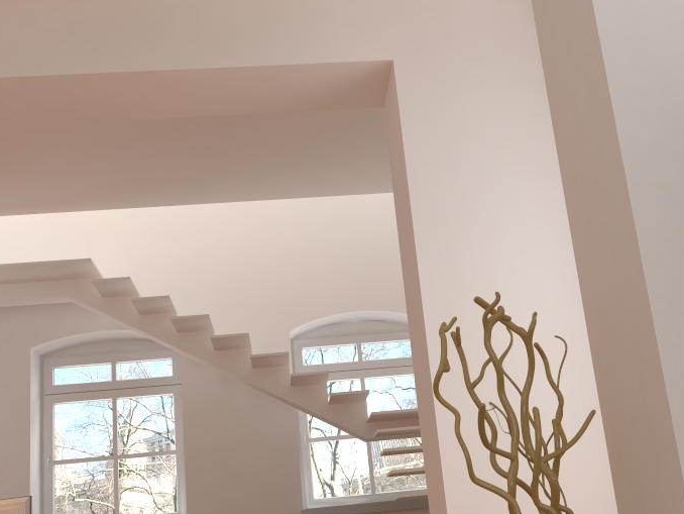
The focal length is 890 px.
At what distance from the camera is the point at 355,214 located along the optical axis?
8560 mm

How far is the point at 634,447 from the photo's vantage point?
69.2 inches

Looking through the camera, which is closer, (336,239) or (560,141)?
(560,141)

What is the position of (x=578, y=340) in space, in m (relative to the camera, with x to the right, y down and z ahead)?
(1.11, 0.39, 4.17)

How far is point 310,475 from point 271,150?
3.21m

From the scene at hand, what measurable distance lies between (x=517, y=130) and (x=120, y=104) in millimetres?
2068

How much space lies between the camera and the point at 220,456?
305 inches

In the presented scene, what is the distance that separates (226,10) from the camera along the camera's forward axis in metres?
4.63

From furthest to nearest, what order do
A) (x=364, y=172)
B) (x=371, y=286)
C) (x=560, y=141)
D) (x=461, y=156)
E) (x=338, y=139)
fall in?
(x=371, y=286), (x=364, y=172), (x=338, y=139), (x=461, y=156), (x=560, y=141)

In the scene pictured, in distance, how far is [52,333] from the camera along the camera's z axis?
26.3ft

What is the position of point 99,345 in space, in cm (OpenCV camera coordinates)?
(-226, 83, 837)

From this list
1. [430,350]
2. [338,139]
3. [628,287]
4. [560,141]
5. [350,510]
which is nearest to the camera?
[628,287]

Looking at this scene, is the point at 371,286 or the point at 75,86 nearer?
the point at 75,86

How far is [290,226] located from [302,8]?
13.0ft

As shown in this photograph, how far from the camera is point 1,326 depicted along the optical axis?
8.03 meters

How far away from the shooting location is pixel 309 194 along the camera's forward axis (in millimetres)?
7205

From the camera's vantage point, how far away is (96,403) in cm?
993

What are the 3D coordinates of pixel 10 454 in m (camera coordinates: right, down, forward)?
(-2.84, 1.70, 7.67)

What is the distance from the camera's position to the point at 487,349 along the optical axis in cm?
170

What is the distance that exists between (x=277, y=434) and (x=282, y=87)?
396 cm

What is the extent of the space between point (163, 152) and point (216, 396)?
256 centimetres

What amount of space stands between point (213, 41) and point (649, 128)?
3175 mm
